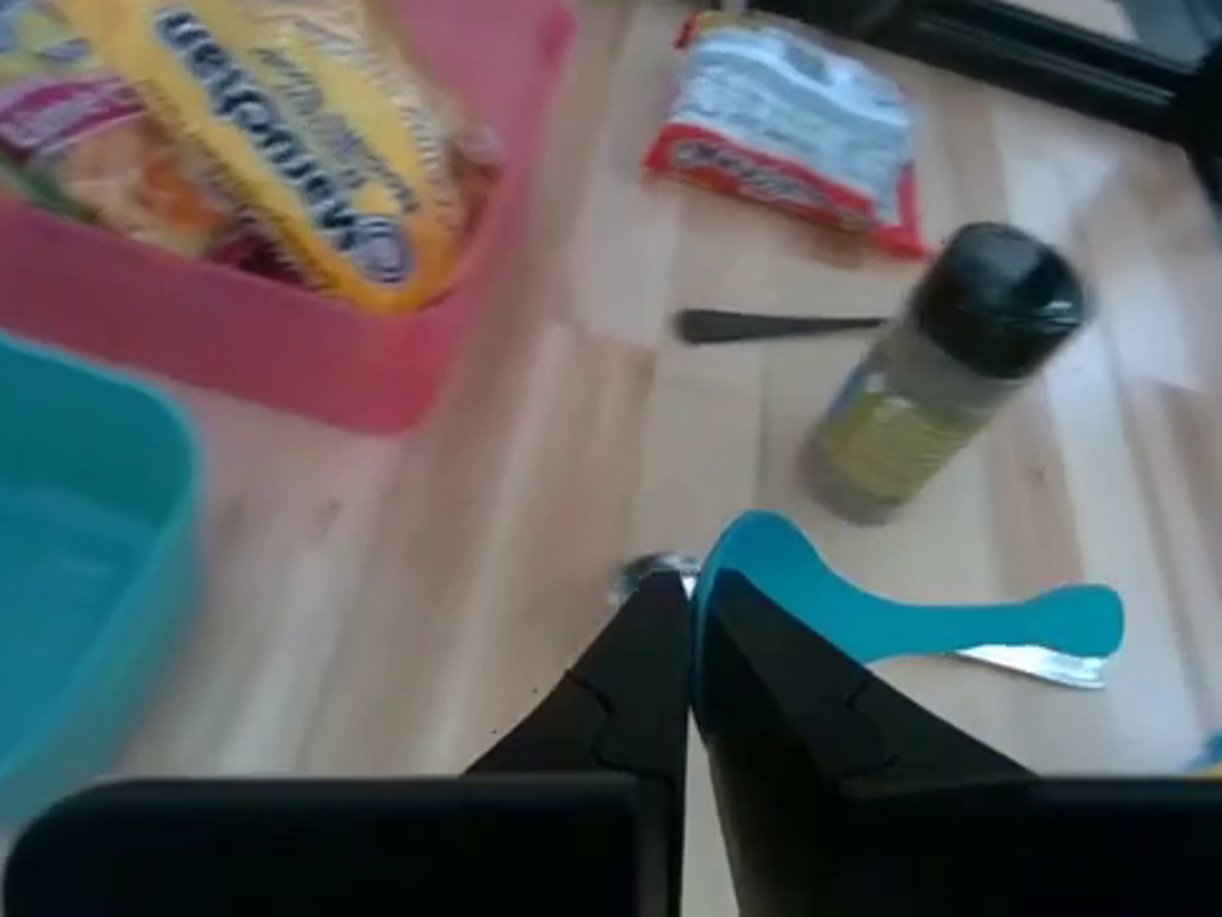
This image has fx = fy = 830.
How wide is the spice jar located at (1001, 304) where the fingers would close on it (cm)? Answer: 4.0 centimeters.
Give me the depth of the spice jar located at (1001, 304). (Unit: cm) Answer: 22.0 centimeters.
